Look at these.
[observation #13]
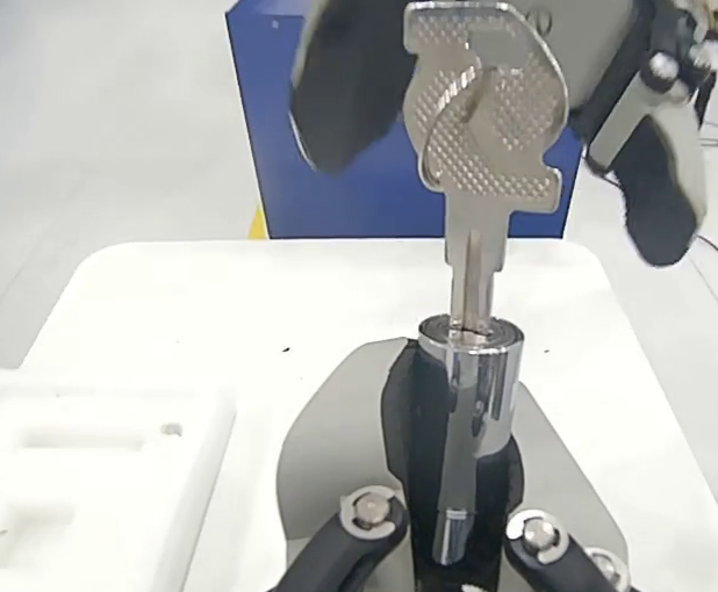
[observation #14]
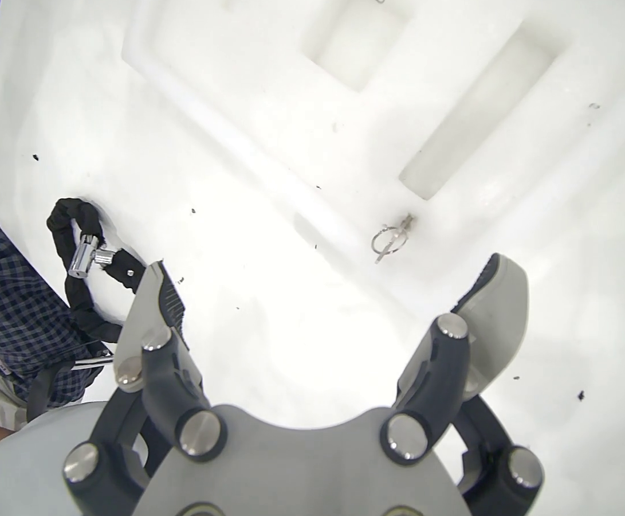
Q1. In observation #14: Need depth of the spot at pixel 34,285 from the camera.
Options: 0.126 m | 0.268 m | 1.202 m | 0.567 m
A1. 0.567 m

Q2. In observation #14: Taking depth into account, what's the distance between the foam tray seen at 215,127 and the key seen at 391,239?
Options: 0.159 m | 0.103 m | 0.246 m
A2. 0.159 m

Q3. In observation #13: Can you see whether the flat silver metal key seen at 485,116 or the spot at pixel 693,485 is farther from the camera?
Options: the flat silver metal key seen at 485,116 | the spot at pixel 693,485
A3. the spot at pixel 693,485

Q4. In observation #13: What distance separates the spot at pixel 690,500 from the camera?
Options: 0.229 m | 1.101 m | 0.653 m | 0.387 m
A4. 0.387 m

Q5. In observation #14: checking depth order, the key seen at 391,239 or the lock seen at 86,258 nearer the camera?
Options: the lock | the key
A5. the key

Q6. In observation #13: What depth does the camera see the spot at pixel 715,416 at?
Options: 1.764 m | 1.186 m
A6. 1.186 m

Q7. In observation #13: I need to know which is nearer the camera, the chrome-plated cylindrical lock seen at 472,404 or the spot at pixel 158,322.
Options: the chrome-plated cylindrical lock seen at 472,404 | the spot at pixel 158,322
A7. the chrome-plated cylindrical lock seen at 472,404

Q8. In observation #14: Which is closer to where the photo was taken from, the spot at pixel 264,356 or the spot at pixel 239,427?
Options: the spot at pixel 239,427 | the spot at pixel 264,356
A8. the spot at pixel 239,427

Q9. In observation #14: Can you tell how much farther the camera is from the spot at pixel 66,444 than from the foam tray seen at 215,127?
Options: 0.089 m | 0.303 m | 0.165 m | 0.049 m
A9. 0.165 m

